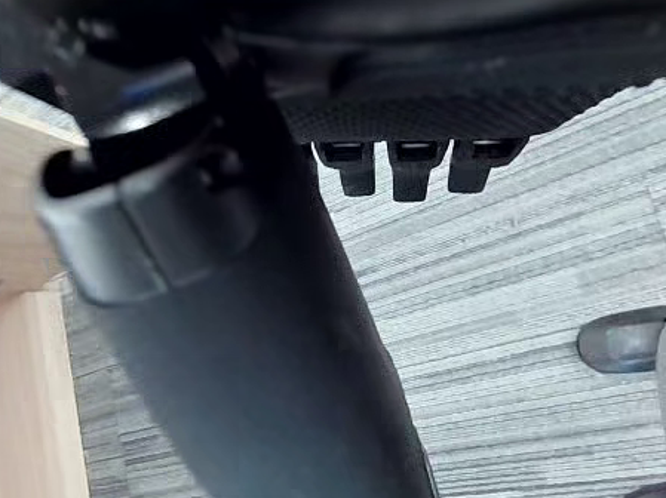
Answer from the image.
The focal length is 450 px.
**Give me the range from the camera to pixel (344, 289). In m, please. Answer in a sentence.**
Pixel (344, 289) sits about 0.06 m away.

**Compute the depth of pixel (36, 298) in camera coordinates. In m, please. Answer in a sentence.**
The depth is 0.93 m.

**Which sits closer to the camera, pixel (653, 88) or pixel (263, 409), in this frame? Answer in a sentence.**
Pretty sure it's pixel (263, 409).

